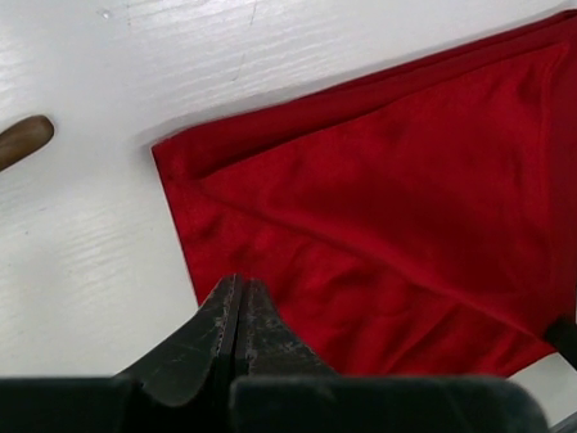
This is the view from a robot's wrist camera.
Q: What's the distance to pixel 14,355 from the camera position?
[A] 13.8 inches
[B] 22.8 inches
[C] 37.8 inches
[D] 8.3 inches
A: D
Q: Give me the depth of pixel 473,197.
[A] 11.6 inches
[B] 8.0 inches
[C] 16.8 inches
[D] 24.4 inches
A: A
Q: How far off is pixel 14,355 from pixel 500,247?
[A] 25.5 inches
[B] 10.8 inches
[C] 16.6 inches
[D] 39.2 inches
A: B
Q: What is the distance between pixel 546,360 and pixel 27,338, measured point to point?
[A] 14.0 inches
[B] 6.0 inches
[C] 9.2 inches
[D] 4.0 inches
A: A
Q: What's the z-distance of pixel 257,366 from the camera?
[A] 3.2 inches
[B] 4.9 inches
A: A
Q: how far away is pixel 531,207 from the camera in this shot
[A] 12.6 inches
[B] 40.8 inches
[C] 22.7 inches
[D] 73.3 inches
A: A
